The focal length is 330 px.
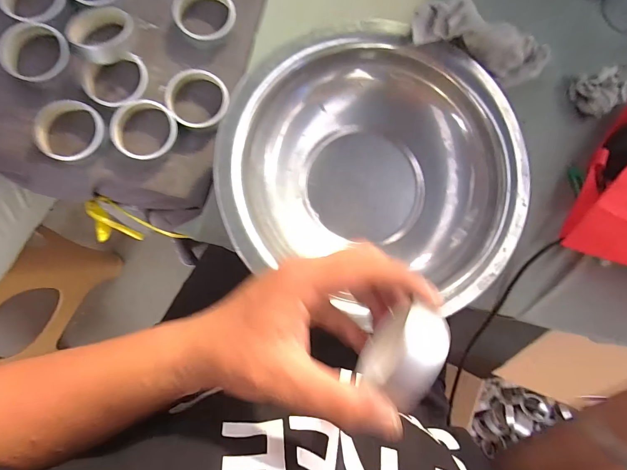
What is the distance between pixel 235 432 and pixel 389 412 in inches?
4.09

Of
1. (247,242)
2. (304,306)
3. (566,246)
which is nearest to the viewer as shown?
(304,306)

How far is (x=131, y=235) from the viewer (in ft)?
1.327

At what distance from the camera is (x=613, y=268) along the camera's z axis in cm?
39.1

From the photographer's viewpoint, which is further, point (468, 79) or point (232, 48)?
point (232, 48)

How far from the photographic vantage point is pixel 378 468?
0.222 metres

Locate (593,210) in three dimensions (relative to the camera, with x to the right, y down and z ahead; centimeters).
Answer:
(30.6, -2.7, 36.8)

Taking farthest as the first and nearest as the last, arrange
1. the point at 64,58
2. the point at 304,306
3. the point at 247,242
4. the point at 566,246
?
the point at 566,246 → the point at 64,58 → the point at 247,242 → the point at 304,306

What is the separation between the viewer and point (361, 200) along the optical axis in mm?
402

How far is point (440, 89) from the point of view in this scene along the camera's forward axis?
0.354 m

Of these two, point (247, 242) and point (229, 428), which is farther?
point (247, 242)

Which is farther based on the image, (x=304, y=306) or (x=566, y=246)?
(x=566, y=246)

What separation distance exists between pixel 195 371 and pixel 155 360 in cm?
2.9

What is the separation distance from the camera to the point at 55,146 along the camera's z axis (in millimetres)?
363

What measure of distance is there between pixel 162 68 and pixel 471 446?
49.5 cm

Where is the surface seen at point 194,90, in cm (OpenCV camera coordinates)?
(-13.7, -16.6, 38.4)

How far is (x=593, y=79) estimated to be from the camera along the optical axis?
1.302 feet

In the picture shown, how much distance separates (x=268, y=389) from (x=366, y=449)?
10.7cm

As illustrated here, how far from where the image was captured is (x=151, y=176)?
1.194ft

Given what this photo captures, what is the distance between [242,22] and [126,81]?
0.151m

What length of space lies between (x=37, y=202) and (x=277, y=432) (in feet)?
1.856

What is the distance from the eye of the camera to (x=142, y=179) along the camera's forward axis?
36.5 cm

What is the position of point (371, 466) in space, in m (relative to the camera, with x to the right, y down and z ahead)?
(0.039, 0.157, 0.223)
